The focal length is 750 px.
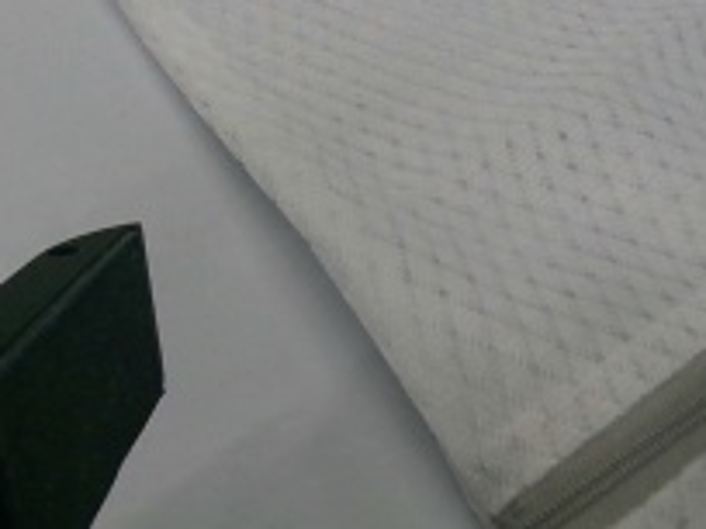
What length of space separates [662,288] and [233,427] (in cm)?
8.8

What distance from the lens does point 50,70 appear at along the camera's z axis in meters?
0.184

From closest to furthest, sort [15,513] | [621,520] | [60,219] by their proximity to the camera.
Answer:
[15,513]
[621,520]
[60,219]

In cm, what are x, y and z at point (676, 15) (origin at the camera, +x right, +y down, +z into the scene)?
(8.1, -6.3, 18.5)

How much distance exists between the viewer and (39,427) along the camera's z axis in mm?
76

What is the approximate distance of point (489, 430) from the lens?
13.4 cm

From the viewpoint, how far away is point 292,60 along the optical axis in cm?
18.1

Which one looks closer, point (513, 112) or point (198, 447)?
point (198, 447)

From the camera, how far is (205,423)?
0.139 meters

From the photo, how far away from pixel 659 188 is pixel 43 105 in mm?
140

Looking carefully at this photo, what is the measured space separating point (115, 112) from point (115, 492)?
0.288ft

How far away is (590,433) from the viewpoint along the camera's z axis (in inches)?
5.23

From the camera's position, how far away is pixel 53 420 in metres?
0.078

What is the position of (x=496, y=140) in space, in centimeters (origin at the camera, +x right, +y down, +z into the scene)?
(3.2, -2.8, 16.8)

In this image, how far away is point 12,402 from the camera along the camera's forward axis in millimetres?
71

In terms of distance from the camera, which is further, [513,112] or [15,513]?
[513,112]

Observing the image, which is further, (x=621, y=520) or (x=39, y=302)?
(x=621, y=520)

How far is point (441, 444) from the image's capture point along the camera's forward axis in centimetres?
13.4

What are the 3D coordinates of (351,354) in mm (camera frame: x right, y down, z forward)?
(0, 17, 145)

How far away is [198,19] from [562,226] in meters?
0.103

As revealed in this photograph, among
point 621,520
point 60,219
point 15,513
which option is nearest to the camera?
point 15,513

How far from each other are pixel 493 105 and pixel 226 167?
6.2cm
